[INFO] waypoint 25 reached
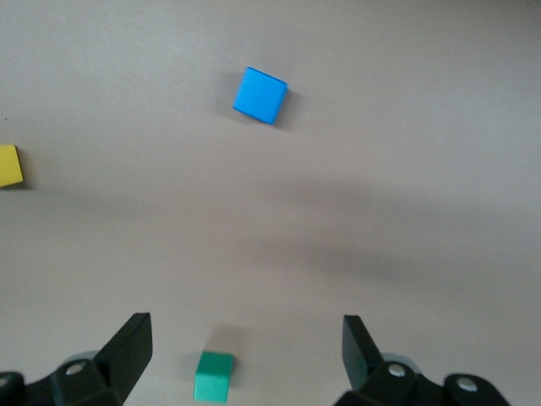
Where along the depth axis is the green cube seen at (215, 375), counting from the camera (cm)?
approximately 47.2 cm
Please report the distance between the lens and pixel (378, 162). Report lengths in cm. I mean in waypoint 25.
approximately 43.3 cm
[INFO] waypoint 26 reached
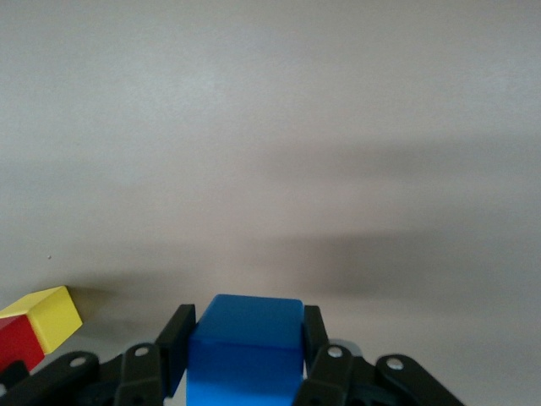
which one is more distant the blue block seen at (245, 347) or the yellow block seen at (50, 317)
the yellow block
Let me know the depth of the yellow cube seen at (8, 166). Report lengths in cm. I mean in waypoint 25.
approximately 42.2 cm
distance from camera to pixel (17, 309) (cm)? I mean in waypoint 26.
approximately 31.3 cm
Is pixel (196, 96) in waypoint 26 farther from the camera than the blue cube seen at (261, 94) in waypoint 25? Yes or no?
no
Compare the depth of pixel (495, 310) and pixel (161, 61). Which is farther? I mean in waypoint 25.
pixel (495, 310)
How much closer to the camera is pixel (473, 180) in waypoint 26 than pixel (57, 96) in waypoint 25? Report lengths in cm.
13.6 cm
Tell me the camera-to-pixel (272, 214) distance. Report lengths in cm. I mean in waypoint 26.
approximately 30.8 cm
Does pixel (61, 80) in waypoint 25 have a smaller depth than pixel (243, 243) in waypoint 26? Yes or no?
no
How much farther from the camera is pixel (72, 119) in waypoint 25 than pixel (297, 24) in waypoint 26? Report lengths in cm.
16.0 cm
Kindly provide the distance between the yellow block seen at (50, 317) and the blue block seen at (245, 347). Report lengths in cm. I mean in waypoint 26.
approximately 29.5 cm
